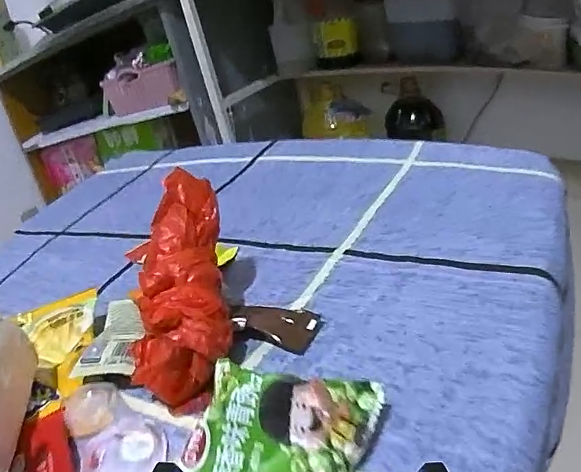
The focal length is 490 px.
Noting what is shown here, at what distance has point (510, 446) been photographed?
0.544 ft

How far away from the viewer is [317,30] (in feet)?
3.667

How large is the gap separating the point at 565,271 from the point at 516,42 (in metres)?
0.865

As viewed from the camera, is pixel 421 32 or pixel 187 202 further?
pixel 421 32

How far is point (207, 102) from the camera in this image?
3.344 feet

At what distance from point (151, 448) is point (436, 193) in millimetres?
278

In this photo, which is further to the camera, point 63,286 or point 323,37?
point 323,37

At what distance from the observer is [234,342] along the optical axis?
0.261 metres

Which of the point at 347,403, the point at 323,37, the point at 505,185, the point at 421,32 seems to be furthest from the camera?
the point at 323,37

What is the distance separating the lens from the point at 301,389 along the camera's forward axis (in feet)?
0.591

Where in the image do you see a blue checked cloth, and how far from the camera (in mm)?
(426, 249), 303 mm

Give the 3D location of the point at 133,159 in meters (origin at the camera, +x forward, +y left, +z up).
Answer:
(0.666, 0.221, 0.117)

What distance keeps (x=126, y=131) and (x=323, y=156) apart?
2.893 ft

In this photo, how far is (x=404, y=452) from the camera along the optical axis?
17.5 centimetres

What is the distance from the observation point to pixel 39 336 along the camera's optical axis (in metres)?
0.288

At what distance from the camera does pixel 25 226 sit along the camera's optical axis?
557 millimetres

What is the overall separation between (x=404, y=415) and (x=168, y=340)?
0.381ft

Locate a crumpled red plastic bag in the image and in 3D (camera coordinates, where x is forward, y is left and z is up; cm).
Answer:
[180, 299], at (23.4, 5.4, -3.0)

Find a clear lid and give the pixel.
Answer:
[119,446]

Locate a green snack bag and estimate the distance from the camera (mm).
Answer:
[284,440], 174 mm

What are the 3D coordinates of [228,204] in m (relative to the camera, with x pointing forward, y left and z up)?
(0.437, 0.055, 0.030)
